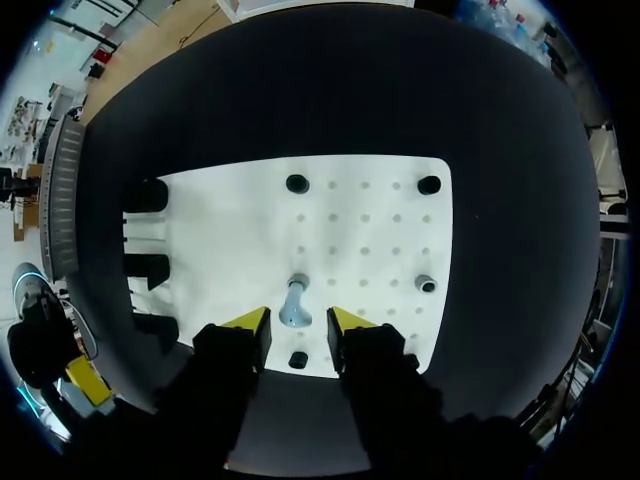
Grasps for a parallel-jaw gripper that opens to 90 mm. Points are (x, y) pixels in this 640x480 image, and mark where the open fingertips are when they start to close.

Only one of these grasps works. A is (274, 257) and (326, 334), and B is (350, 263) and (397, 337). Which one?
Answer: A

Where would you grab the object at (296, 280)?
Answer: [[278, 310], [323, 282]]

